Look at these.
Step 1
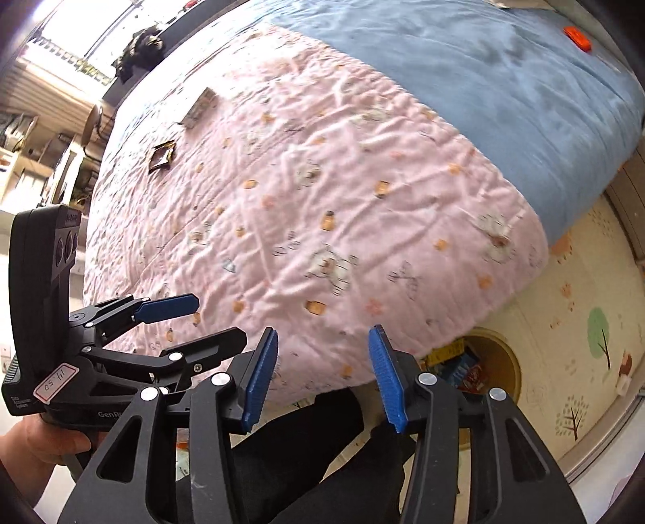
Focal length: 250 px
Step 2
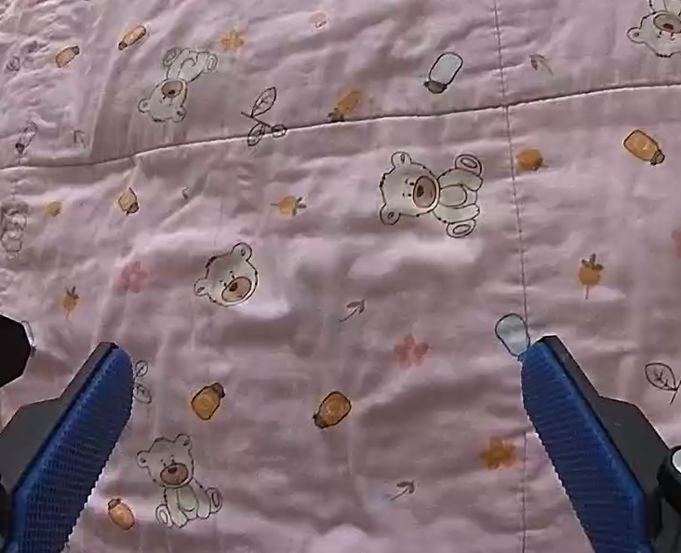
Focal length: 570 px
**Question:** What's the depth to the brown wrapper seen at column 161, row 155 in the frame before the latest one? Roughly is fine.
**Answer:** Approx. 45 cm

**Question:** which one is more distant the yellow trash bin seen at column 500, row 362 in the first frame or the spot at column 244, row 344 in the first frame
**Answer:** The yellow trash bin seen at column 500, row 362 in the first frame

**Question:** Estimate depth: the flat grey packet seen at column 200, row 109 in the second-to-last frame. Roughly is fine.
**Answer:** Approx. 44 cm

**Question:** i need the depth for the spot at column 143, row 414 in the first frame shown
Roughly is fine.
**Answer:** Approx. 5 cm

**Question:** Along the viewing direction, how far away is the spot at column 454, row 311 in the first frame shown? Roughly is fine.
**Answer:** Approx. 24 cm

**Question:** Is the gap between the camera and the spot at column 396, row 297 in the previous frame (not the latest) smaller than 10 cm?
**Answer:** No

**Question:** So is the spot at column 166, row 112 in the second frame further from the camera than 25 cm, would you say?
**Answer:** Yes

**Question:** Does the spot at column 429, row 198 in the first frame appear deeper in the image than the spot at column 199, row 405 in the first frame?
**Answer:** Yes

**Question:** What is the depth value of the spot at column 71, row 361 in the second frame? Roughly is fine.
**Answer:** Approx. 34 cm

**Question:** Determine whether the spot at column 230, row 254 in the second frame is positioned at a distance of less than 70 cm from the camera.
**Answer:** Yes

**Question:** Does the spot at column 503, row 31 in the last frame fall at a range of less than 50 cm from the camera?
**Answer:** Yes

